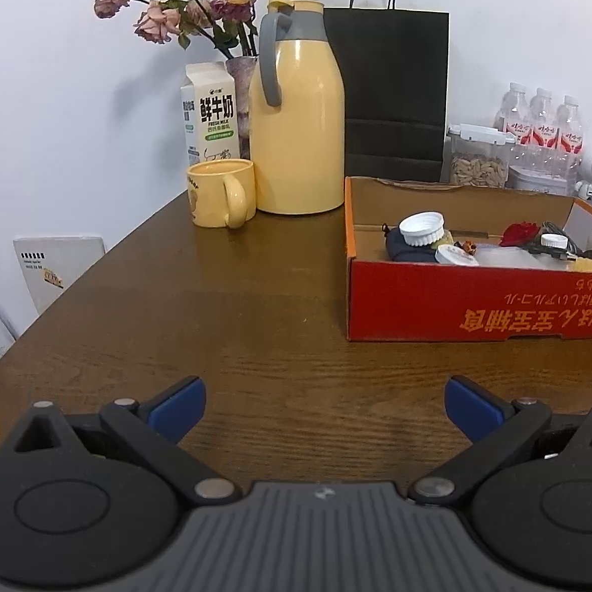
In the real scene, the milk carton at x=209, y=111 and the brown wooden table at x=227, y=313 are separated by 14.9 inches, point to point.
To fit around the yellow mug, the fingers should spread 3.6 inches.
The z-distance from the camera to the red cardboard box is 10.2 inches.
